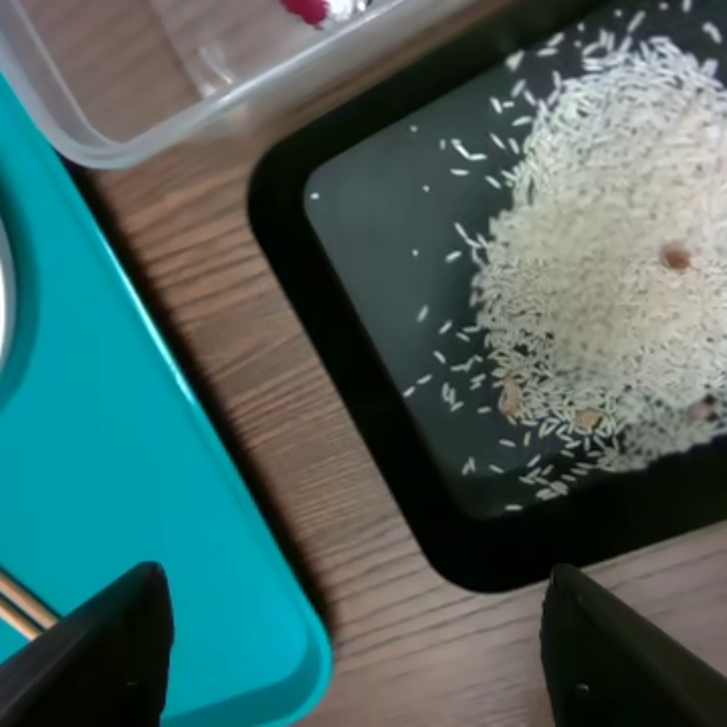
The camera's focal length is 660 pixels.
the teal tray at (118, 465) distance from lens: 0.313 m
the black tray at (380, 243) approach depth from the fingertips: 0.188 m
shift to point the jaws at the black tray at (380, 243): Right by 0.010 m, up by 0.005 m
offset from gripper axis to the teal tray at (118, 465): Left by 0.114 m, down by 0.104 m
